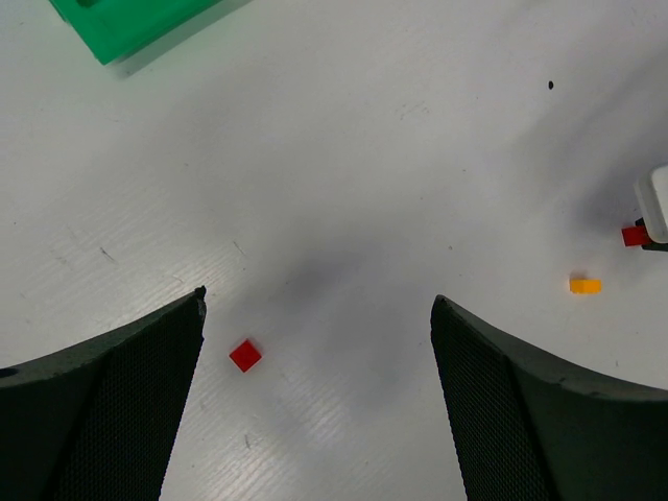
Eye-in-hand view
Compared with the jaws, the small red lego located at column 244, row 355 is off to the left.
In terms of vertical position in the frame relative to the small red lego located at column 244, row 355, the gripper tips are further up.
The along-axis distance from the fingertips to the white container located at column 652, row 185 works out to 8 cm.
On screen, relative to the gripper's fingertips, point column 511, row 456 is lower.
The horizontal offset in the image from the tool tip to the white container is 17 cm right.
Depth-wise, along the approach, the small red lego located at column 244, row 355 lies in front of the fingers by 4 cm.
